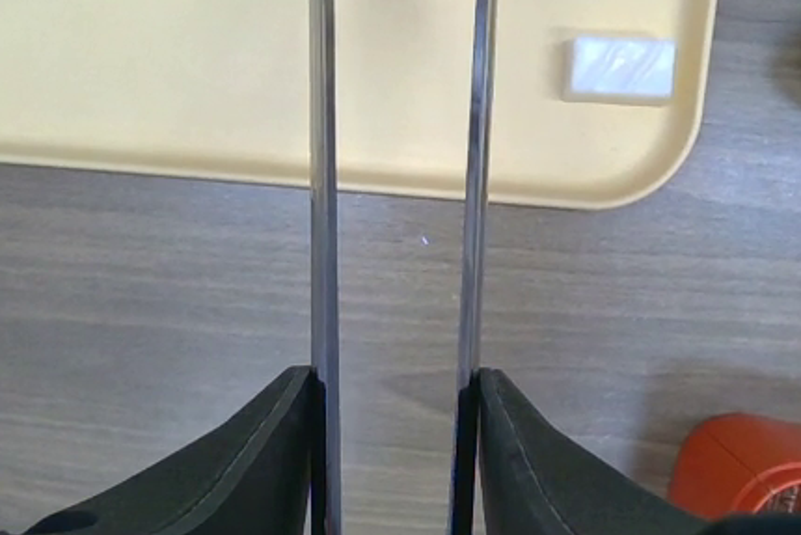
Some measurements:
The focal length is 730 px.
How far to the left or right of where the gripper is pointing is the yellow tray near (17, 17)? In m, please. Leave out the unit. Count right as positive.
-0.139

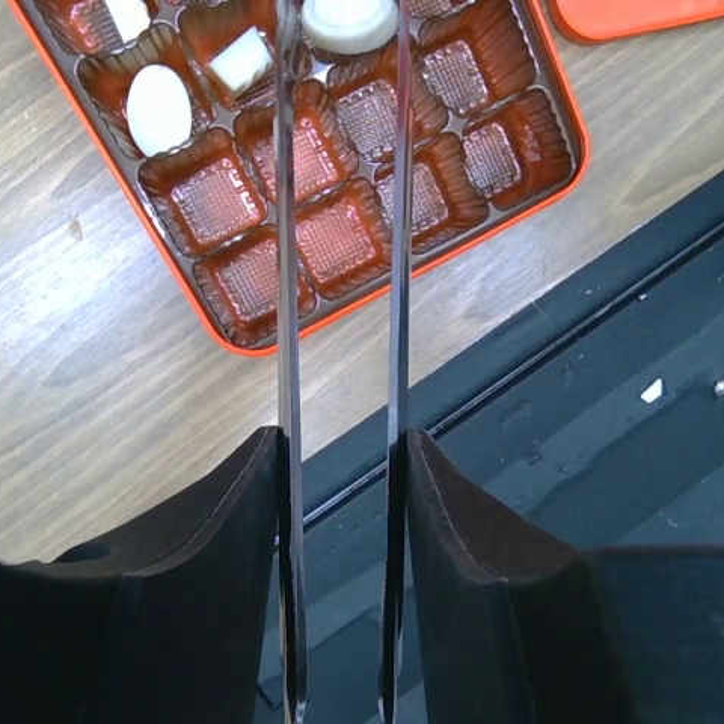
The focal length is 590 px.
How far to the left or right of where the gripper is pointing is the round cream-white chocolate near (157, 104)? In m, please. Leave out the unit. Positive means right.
-0.085

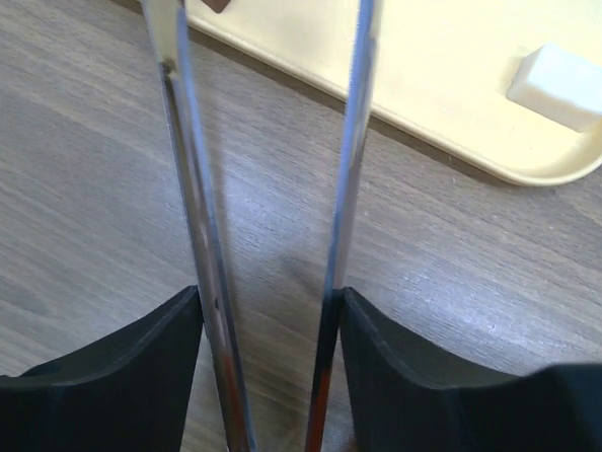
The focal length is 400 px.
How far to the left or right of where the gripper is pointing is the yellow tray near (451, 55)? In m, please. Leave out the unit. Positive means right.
0.079

